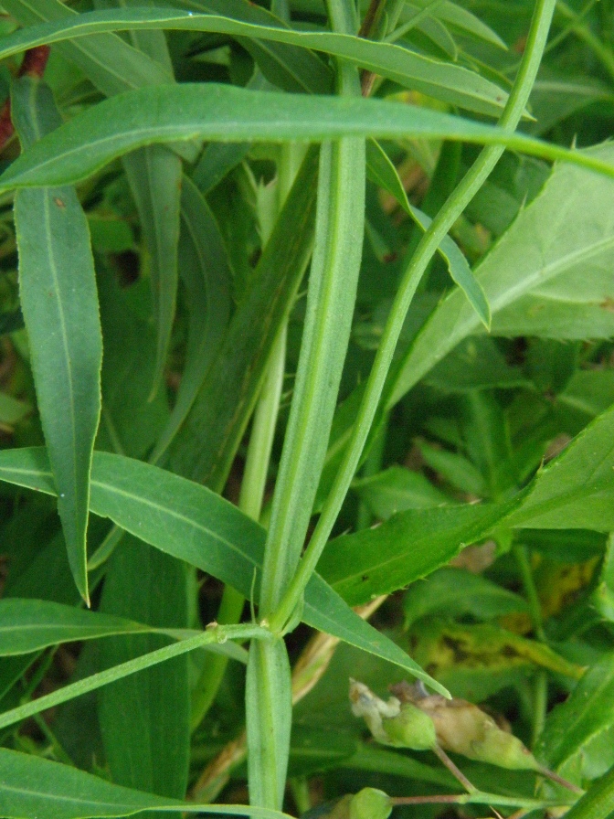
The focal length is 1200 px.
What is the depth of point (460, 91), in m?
0.184
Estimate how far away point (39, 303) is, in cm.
18.2
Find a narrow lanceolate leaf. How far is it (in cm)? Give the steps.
Position in the image: (59, 325)
Opposite edges: (34, 80), (85, 596)
Apparent span = sqrt((85 - 34)**2 + (596 - 80)**2) = 519 px
True span ~ 7.9 cm
Depth = focal length * true span / apparent span = 1200 * 7.9 / 519 = 18.3 cm
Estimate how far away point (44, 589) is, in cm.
22.6
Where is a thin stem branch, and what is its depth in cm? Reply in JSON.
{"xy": [454, 770], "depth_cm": 17.7}
